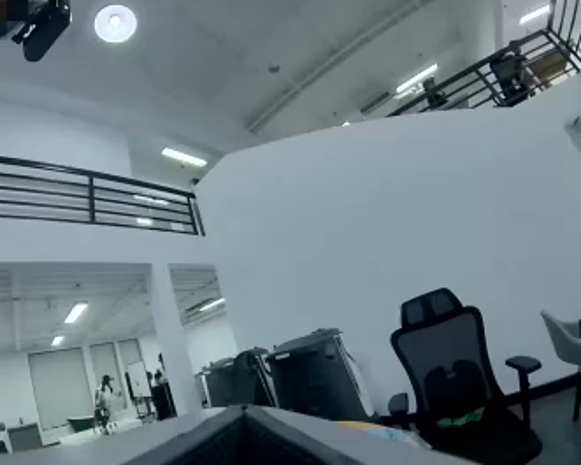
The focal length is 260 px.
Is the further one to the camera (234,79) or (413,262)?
(234,79)

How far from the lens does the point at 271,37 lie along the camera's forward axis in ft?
12.505

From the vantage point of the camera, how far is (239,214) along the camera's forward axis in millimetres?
3070

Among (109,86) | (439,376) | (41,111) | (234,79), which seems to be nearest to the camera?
(439,376)

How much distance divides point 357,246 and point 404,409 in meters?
1.462

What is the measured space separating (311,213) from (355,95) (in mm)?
4085

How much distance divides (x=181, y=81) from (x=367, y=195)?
3561mm

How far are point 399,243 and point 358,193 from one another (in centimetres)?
55.7

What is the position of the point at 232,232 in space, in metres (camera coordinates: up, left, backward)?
(0.008, 0.682, -3.091)

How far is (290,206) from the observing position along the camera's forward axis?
8.896ft

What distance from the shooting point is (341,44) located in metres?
4.301

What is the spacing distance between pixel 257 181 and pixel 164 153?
2226mm

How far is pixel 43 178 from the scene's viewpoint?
2.102 m

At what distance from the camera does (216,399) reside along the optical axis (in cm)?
208.2

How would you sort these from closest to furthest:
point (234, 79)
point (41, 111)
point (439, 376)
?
point (439, 376) → point (41, 111) → point (234, 79)

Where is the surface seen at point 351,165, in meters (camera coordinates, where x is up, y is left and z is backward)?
(0.611, -0.561, -2.429)

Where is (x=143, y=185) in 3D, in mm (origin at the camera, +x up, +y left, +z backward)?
(656, 1868, -3103)

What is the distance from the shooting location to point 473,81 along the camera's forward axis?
10.901ft

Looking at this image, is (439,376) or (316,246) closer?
(439,376)

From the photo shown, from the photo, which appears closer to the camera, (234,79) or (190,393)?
(190,393)

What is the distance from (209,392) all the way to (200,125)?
4.217 meters

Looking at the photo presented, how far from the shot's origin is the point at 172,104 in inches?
162.18

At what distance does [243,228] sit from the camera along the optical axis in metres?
3.000
